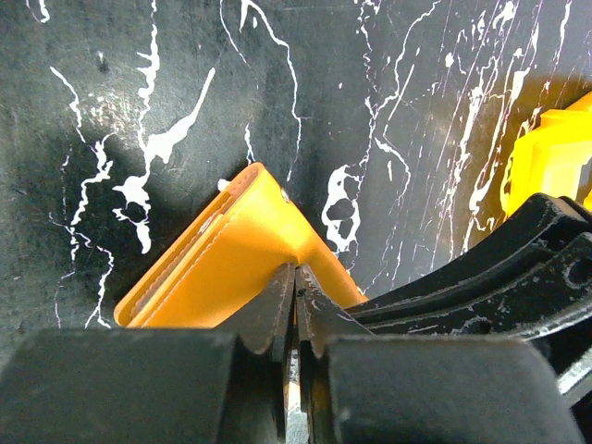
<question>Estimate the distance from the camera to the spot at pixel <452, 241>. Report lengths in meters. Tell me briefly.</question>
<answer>0.245 m or so.</answer>
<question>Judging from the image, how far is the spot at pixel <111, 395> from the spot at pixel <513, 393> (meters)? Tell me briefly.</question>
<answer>Close to 0.035 m.</answer>
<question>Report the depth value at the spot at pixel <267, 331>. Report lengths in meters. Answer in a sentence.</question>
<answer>I'd estimate 0.079 m.</answer>
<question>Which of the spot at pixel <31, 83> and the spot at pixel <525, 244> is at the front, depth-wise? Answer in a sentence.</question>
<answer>The spot at pixel <31, 83> is the nearer one.</answer>
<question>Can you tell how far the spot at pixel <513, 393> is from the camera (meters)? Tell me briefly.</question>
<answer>Looks like 0.031 m.</answer>
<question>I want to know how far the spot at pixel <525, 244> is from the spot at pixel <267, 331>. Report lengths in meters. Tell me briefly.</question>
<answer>Roughly 0.093 m.</answer>
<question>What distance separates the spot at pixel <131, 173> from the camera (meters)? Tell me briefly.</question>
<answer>Somewhere near 0.111 m.</answer>
